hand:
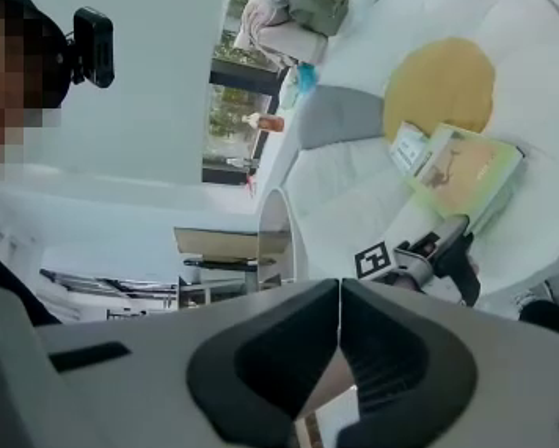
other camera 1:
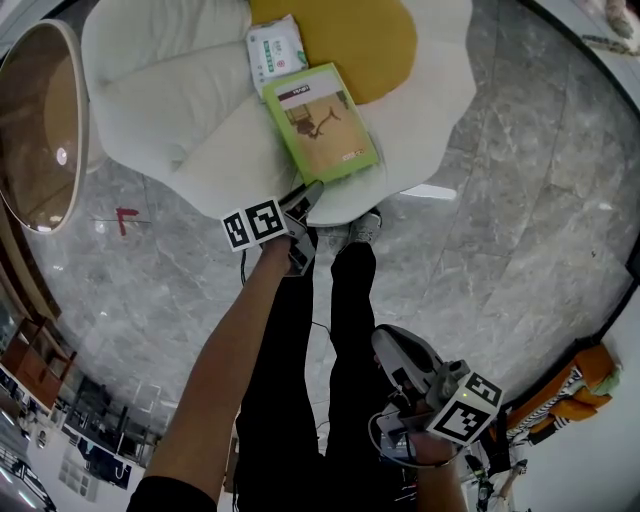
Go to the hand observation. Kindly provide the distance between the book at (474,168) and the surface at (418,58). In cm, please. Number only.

38.6

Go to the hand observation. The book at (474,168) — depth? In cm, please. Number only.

30.9

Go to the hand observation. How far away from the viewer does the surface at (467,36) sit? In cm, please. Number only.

31.3

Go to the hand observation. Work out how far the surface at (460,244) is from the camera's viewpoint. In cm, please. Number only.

28.7

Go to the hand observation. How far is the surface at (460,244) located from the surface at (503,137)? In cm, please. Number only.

21.6

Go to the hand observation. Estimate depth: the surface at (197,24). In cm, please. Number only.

76.5

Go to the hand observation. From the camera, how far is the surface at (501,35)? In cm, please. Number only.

23.6

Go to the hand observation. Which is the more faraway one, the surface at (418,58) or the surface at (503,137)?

surface at (418,58)

